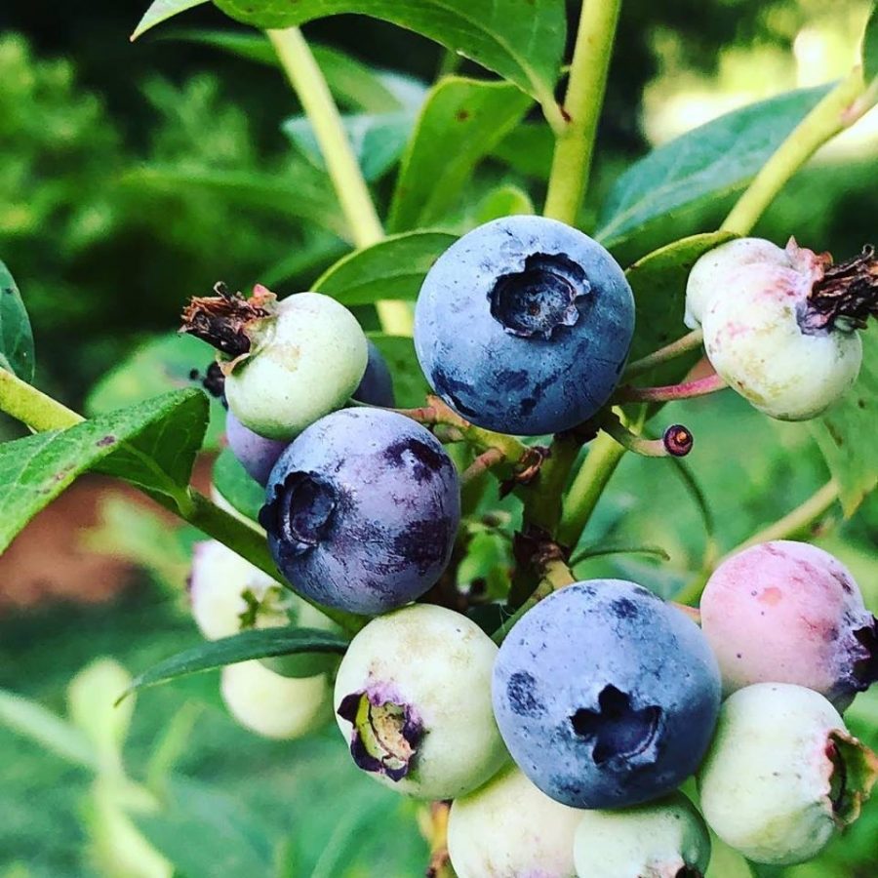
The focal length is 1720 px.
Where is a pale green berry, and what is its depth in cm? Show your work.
Pixel: (420, 701)
Endpoints: (399, 610), (444, 797)
Size in the image = sqrt((444 - 399)^2 + (797 - 610)^2) = 192 px
Physical size: about 1.3 cm
Depth = focal length * physical size / size in the image = 1720 * 1.3 / 192 = 11.6 cm
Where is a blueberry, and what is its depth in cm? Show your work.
Pixel: (605, 695)
Endpoints: (550, 595), (661, 794)
Size in the image = sqrt((661 - 550)^2 + (794 - 595)^2) = 228 px
Physical size: about 1.4 cm
Depth = focal length * physical size / size in the image = 1720 * 1.4 / 228 = 10.6 cm
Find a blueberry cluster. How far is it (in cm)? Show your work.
Pixel: (586, 646)
Endpoints: (259, 290), (801, 860)
Size in the image = sqrt((801 - 259)^2 + (860 - 290)^2) = 787 px
Physical size: about 5.1 cm
Depth = focal length * physical size / size in the image = 1720 * 5.1 / 787 = 11.1 cm
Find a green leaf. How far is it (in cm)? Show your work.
Pixel: (700, 166)
Endpoints: (595, 232), (829, 86)
Size in the image = sqrt((829 - 595)^2 + (232 - 86)^2) = 276 px
Physical size: about 2.5 cm
Depth = focal length * physical size / size in the image = 1720 * 2.5 / 276 = 15.6 cm
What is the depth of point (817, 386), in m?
0.112
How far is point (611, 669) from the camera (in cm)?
10.5
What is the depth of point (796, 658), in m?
0.114
